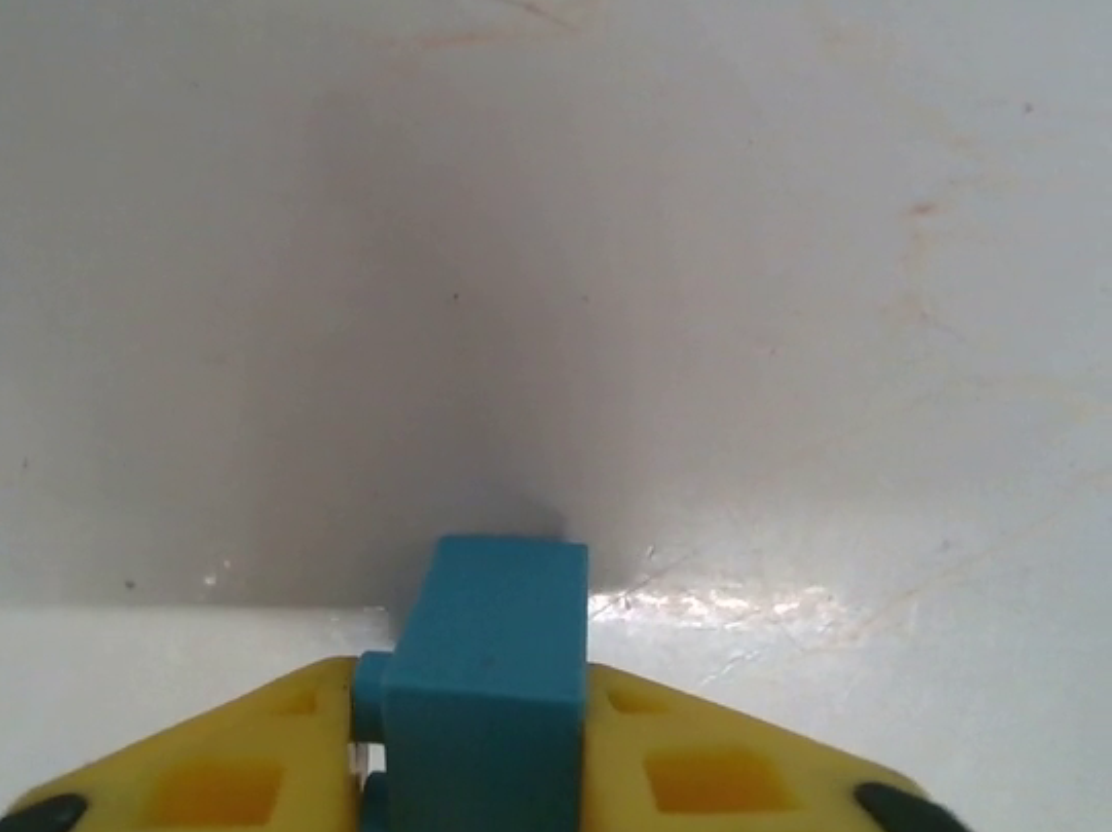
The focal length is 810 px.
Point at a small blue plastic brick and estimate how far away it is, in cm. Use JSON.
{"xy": [486, 705], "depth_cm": 7.6}
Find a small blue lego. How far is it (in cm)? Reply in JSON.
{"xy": [488, 654], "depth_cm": 8.1}
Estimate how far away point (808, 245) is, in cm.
9.6
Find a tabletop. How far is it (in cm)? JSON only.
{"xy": [455, 222], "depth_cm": 9.4}
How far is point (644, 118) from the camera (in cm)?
9.1
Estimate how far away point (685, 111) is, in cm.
9.1
